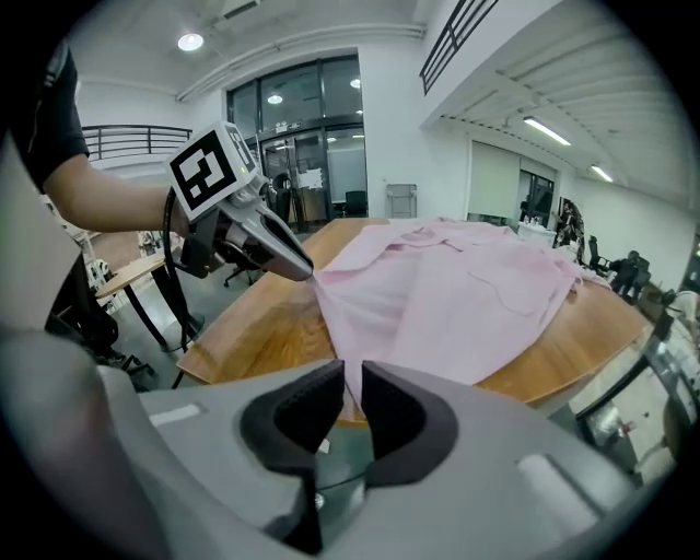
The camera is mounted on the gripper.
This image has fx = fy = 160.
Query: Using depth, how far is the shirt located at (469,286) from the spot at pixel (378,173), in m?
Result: Approximately 3.80 metres
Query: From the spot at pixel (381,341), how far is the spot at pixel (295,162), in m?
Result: Approximately 4.60 metres
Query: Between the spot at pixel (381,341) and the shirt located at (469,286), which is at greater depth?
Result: The shirt located at (469,286)
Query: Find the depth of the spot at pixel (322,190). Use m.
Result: Approximately 3.73 metres
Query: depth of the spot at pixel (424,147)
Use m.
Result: Approximately 2.79 metres
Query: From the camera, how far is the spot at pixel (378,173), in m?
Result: Approximately 3.20 metres
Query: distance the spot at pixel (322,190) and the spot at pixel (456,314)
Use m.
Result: Approximately 4.29 metres
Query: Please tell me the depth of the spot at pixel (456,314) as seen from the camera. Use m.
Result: Approximately 0.19 metres
